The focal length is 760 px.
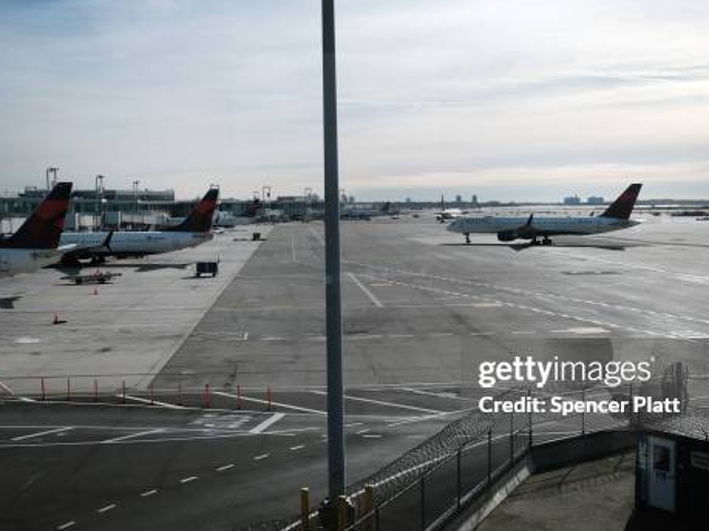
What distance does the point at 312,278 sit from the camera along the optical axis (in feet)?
236

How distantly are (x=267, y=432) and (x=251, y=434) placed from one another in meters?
0.51

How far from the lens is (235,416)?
82.8ft

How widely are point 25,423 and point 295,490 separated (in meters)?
11.3

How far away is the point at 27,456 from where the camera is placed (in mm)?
21243

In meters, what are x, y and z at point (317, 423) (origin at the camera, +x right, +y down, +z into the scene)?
(-1.17, 5.03, 24.01)

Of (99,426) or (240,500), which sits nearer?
(240,500)

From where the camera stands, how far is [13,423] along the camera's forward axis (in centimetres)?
2460

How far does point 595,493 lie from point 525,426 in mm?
4938

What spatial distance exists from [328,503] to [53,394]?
59.3 ft

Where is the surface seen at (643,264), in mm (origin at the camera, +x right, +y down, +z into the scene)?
(30341, -70, 78768)

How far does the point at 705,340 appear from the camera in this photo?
37.0 meters

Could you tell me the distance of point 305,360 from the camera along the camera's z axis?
34.6 m

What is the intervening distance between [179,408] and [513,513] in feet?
47.0

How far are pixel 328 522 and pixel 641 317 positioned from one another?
35.2 meters

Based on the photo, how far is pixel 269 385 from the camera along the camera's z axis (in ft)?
97.8

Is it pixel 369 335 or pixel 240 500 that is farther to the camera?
pixel 369 335

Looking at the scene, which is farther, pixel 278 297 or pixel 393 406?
pixel 278 297

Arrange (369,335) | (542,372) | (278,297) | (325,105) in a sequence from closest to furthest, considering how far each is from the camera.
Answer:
1. (325,105)
2. (542,372)
3. (369,335)
4. (278,297)

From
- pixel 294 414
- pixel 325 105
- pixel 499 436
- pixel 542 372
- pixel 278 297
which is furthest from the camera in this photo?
pixel 278 297

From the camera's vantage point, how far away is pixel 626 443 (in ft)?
63.7

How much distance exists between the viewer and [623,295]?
54171 millimetres

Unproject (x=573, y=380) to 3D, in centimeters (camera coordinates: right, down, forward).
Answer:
(792, 416, 2706)
